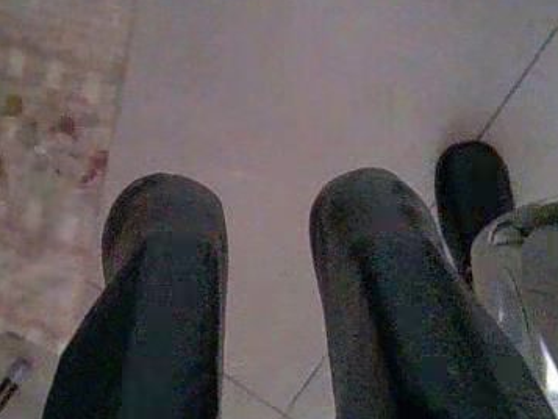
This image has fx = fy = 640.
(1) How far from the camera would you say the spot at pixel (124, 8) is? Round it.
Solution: 0.69 m
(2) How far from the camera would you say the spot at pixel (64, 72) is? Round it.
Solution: 0.72 m
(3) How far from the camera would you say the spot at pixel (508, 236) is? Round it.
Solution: 0.36 m
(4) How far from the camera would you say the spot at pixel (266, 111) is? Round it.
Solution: 0.68 m
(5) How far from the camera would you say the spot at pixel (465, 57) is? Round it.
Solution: 0.63 m
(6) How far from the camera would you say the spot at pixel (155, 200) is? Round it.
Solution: 0.09 m
